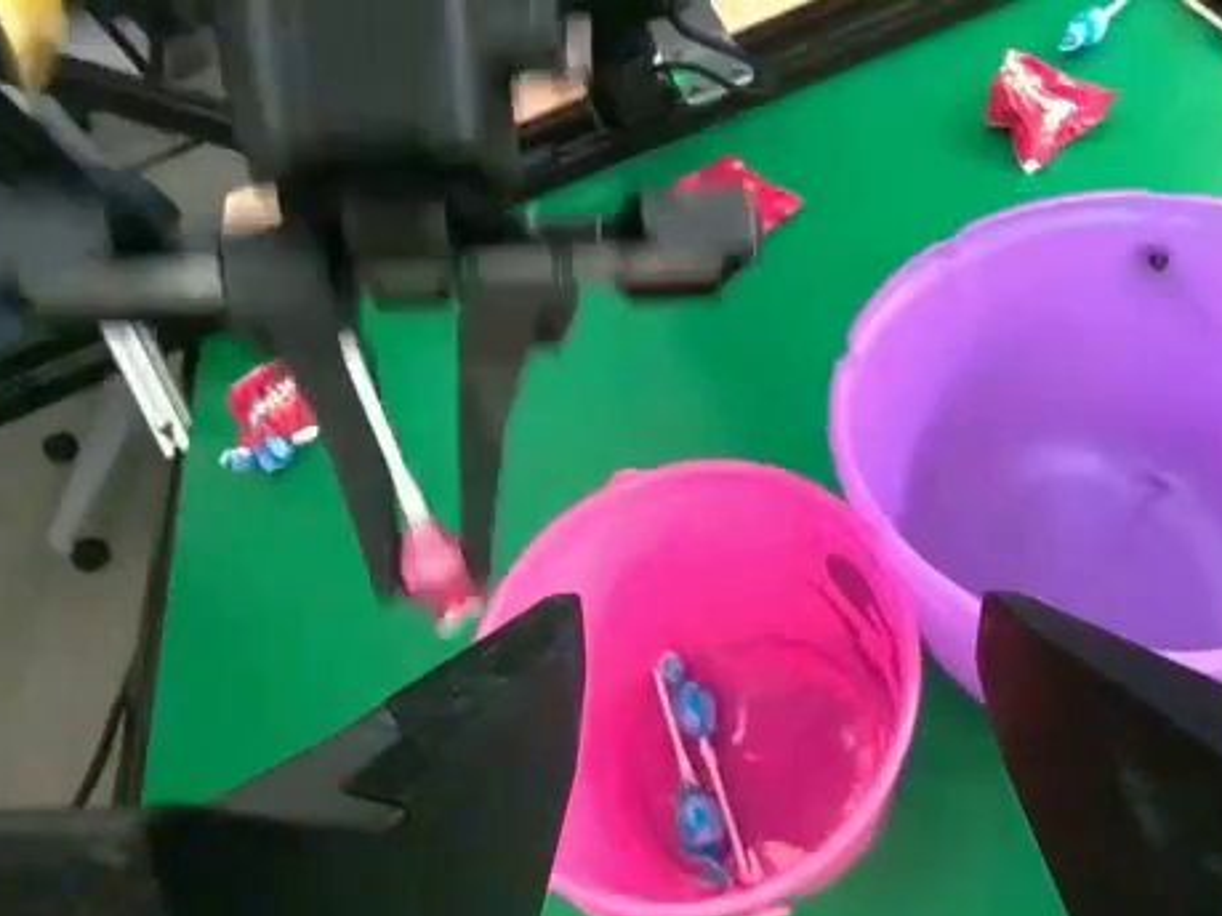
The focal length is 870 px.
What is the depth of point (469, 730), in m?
0.070
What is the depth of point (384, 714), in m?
0.073
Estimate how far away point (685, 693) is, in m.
0.362
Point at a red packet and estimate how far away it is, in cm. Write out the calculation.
Position in the image: (1047, 105)
Opposite edges: (989, 96), (1076, 134)
Size in pixels = sqrt((1076 - 989)^2 + (134 - 96)^2) = 95 px
Physical size ≈ 5.7 cm
Distance = focal length * physical size / size in pixels = 870 * 5.7 / 95 = 52.2 cm
